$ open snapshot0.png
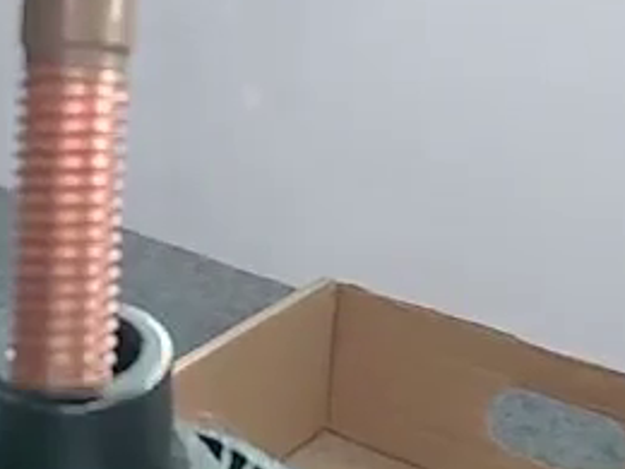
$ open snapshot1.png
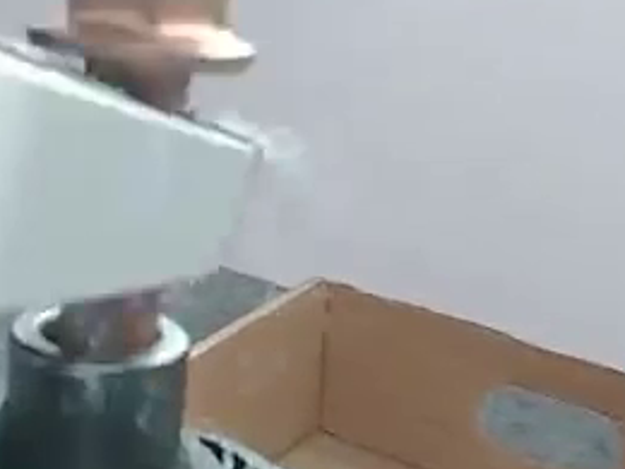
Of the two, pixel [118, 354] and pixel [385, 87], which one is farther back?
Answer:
I'd go with pixel [385, 87].
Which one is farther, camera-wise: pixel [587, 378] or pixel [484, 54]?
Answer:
The more distant is pixel [484, 54].
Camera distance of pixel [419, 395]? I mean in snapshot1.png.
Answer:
Estimated at 0.404 meters.
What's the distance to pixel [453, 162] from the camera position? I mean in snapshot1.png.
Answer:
0.498 meters from the camera.
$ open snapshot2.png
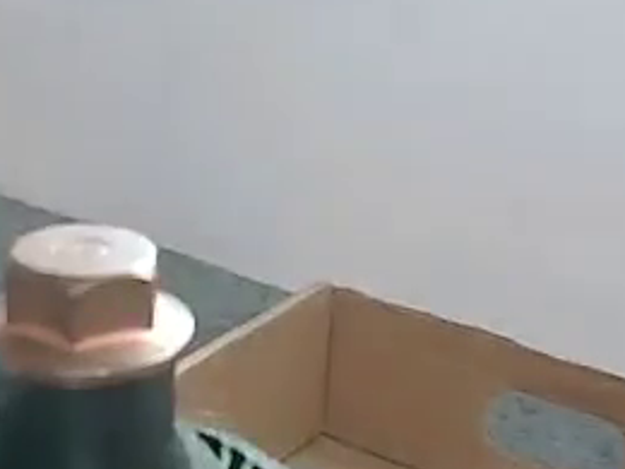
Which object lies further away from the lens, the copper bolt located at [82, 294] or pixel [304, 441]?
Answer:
Pixel [304, 441] is deeper.
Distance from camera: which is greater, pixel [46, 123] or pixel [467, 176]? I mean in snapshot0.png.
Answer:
Pixel [467, 176] is further away.
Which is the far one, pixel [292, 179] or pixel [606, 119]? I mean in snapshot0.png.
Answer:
Pixel [292, 179], by depth.
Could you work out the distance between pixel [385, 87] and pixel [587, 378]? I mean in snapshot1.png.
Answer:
approx 0.182 meters
